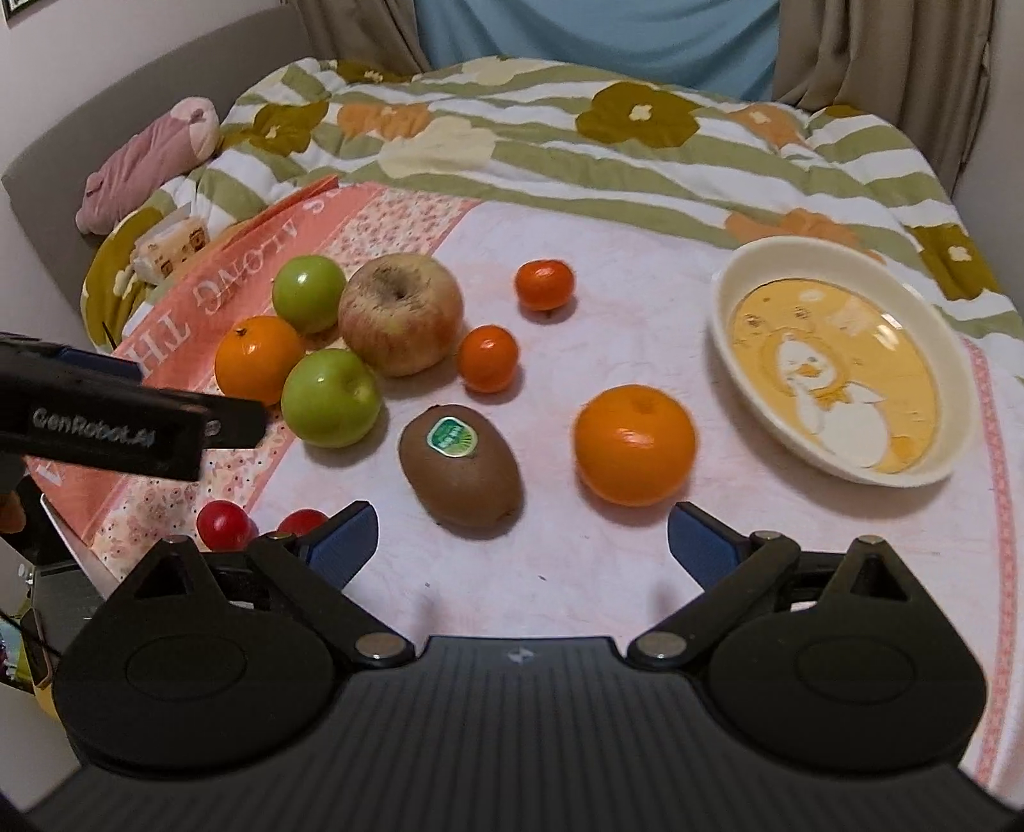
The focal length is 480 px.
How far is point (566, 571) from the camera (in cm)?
20.9
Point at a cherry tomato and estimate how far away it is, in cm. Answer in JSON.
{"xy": [225, 527], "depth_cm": 20.8}
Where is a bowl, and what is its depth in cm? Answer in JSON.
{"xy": [848, 365], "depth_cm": 25.5}
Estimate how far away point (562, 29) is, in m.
1.152
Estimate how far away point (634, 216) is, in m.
0.659
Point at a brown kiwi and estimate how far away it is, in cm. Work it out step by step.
Location: (464, 475)
Edge pixels: (427, 408), (493, 525)
Apparent span = sqrt((493 - 427)^2 + (525 - 408)^2) = 134 px
Real span: about 6.2 cm
Depth = focal length * real span / apparent span = 480 * 6.2 / 134 = 22.2 cm
